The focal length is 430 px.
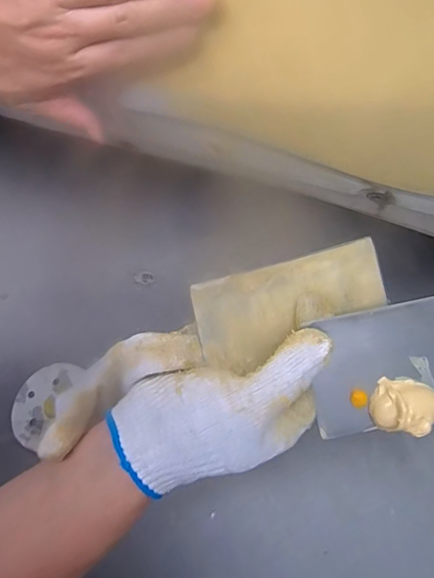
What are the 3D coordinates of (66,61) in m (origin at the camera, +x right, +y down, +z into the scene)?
(-0.095, -0.144, 0.252)

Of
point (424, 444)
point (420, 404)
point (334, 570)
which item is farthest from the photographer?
point (424, 444)

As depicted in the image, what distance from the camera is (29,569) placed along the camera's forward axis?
277mm

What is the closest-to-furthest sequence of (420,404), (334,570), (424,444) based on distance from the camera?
1. (420,404)
2. (334,570)
3. (424,444)

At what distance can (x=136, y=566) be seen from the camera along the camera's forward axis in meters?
0.59

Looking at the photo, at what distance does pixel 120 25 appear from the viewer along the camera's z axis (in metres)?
0.23

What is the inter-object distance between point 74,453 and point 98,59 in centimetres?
25.1

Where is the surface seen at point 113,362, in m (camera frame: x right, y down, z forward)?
(-0.072, 0.048, 0.311)

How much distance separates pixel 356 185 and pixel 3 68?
26.1 centimetres

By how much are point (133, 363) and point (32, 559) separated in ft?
0.40

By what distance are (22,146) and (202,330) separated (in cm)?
79.6

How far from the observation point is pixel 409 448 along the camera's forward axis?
2.048ft

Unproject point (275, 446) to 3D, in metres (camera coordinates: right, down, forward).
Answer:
(0.033, 0.088, 0.271)

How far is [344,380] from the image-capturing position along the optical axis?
0.28 metres

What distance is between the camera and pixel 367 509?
0.60 metres

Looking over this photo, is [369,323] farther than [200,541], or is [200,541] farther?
[200,541]

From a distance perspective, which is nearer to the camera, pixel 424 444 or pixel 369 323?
pixel 369 323

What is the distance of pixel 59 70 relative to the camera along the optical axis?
0.840 feet

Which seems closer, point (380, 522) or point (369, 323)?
point (369, 323)

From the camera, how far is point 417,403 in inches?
10.80

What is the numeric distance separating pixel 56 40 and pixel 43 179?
70.1 centimetres

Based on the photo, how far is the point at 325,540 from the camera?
57.8 centimetres

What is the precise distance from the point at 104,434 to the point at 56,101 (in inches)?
8.84
